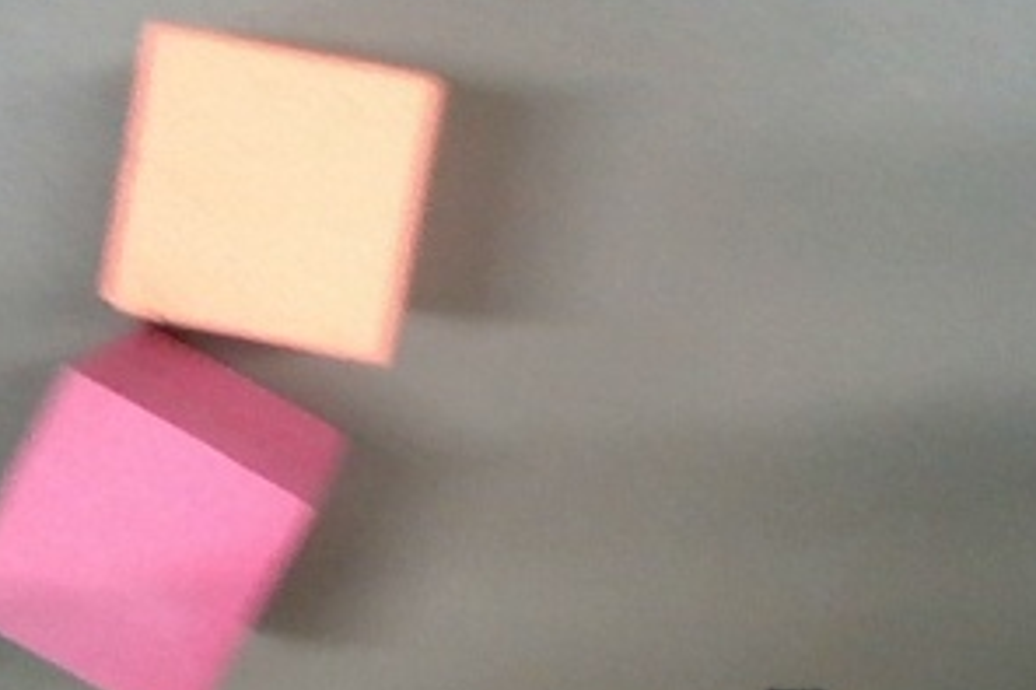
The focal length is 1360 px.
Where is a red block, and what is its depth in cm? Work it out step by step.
Pixel: (155, 520)
Edge pixels: (21, 449), (275, 591)
Size in pixels = sqrt((275 - 21)^2 + (591 - 449)^2) = 291 px
True size: about 6.2 cm
Depth = focal length * true size / size in pixels = 1360 * 6.2 / 291 = 29.0 cm
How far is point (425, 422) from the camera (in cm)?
34.5
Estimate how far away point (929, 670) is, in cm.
34.7
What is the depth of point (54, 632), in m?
0.294
